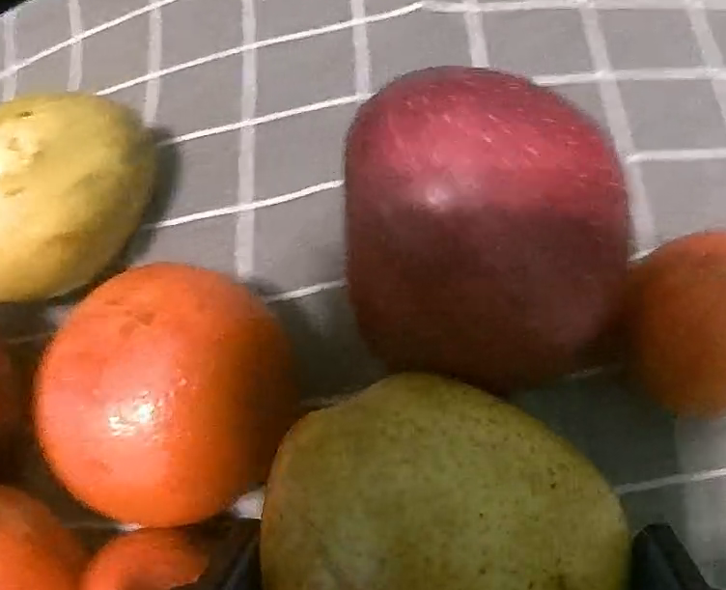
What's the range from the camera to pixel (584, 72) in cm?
Its depth is about 17.9 centimeters.
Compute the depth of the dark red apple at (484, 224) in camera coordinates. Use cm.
The dark red apple at (484, 224) sits about 11.0 centimeters away.
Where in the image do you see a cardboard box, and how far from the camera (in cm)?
This image doesn't seem to have a cardboard box in it.
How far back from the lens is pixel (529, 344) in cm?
The depth is 11.6 centimeters.
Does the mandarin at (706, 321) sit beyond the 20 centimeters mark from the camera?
No
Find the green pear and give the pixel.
(440, 567)
